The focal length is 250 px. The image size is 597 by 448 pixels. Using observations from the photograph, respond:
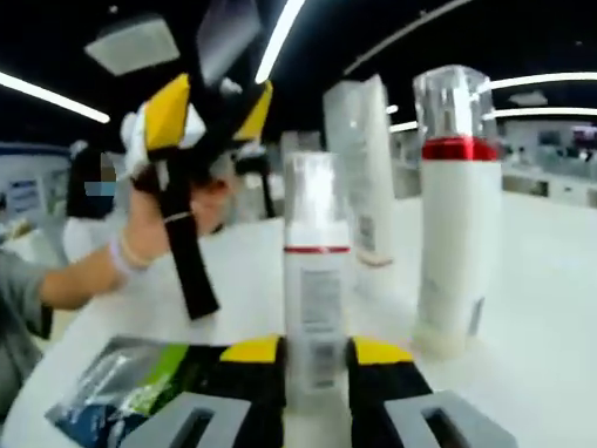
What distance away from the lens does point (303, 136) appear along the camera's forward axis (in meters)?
5.210

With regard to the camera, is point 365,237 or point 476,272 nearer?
point 476,272

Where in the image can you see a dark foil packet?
[123,388]

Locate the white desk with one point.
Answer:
(581, 324)

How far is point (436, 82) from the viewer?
0.322 feet

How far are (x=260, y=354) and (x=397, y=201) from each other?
672mm

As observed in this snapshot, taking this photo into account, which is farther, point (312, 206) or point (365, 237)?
point (365, 237)

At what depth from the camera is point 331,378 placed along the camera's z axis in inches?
3.94

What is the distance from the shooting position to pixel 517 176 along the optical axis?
163.1cm

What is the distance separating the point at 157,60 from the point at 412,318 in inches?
136.15

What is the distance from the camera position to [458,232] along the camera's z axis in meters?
0.106

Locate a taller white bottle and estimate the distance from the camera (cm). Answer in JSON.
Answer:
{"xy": [454, 230], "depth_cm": 10.7}

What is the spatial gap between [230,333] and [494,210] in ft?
0.665

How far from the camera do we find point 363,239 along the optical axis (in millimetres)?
208

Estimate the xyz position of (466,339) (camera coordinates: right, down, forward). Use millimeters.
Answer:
(103, 73, 118)

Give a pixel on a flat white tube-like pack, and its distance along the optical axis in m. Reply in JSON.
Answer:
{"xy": [360, 165], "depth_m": 0.195}

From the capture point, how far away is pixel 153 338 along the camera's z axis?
176 mm

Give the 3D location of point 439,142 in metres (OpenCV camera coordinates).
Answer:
(0.070, -0.042, 0.107)

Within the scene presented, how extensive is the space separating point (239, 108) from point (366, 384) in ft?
0.518

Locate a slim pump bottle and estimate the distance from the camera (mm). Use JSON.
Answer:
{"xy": [314, 289], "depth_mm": 96}

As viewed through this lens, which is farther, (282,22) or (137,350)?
(282,22)

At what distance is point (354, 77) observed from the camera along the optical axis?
14.295ft
